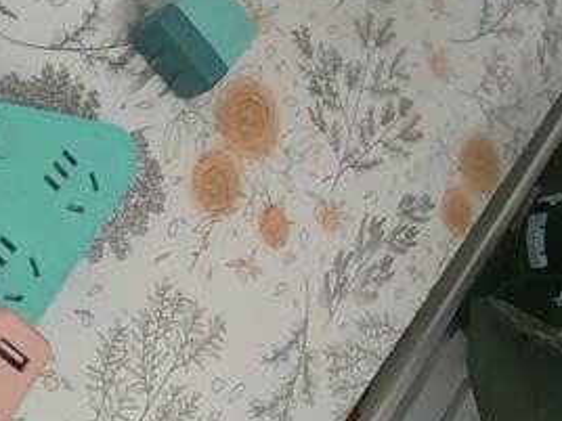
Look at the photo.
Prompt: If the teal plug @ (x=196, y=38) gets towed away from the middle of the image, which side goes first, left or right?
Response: Left

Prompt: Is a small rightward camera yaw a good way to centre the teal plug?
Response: No

